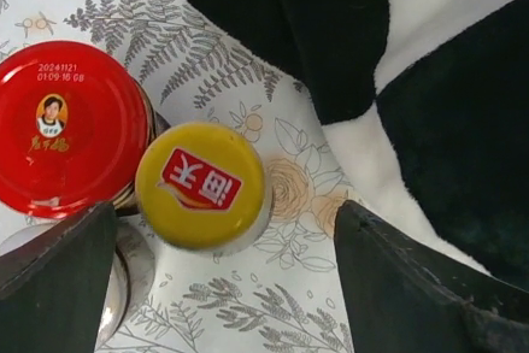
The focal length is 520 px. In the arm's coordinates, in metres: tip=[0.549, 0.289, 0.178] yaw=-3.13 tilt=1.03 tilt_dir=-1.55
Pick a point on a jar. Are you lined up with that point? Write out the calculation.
Jar: at (204, 193)
Where the gripper would land, going straight down: (222, 208)
Gap right in the picture ~ -0.004 m
Gap up in the picture ~ 0.003 m
Picture right, in the arm's axes = (cos(yaw), sin(yaw)) = (cos(-3.13), sin(-3.13)) = (-1.000, -0.012)
Picture up, in the arm's axes = (-sin(yaw), cos(yaw)) = (0.012, -1.000)
Move = gap right * picture right + gap up * picture up = -0.004 * (-1.000, -0.012) + 0.003 * (0.012, -1.000) = (0.004, -0.003) m
Goal = tip + move = (0.549, 0.289) + (0.004, -0.003) = (0.553, 0.286) m
Length of the move = sqrt(0.004**2 + (-0.003)**2) = 0.005 m
Lined up (within 0.02 m)? 0.005 < 0.02, so yes
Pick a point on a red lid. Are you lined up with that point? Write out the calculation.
Red lid: at (59, 119)
Where the gripper would land, going straight down: (222, 208)
Gap right in the picture ~ -0.060 m
Gap up in the picture ~ 0.033 m
Picture right, in the arm's axes = (cos(yaw), sin(yaw)) = (cos(-3.13), sin(-3.13)) = (-1.000, -0.012)
Picture up, in the arm's axes = (-sin(yaw), cos(yaw)) = (0.012, -1.000)
Move = gap right * picture right + gap up * picture up = -0.060 * (-1.000, -0.012) + 0.033 * (0.012, -1.000) = (0.060, -0.032) m
Goal = tip + move = (0.549, 0.289) + (0.060, -0.032) = (0.609, 0.257) m
Length of the move = sqrt(0.060**2 + (-0.032)**2) = 0.068 m
Lined up (within 0.02 m)? 0.068 >= 0.02, so no
